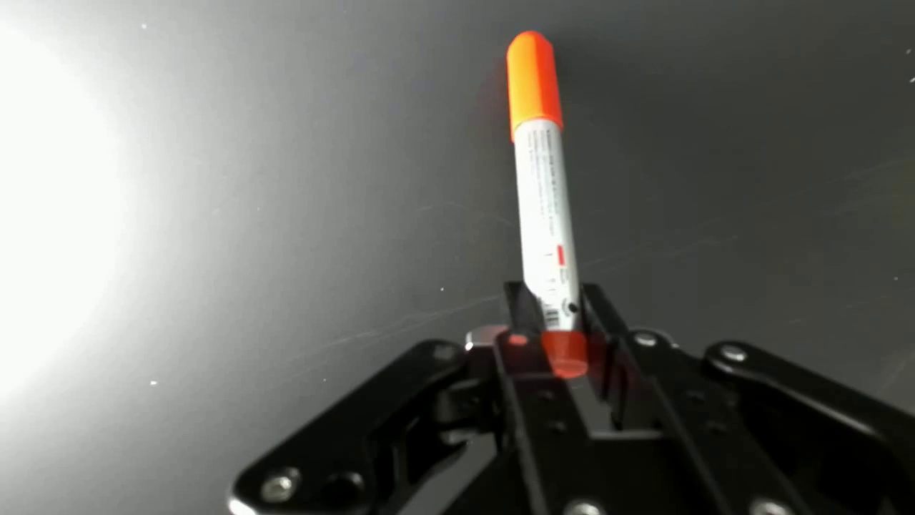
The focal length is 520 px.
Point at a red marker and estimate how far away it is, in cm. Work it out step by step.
Location: (545, 207)
Edge pixels: (518, 208), (568, 203)
Size in pixels = √((568 − 518)² + (208 − 203)²) = 50 px
Actual size ≈ 1.6 cm
Depth = focal length × actual size ÷ size in pixels = 520 × 1.6 ÷ 50 = 16.6 cm
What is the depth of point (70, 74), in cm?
21.2
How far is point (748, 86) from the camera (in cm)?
23.8
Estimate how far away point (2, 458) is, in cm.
24.7
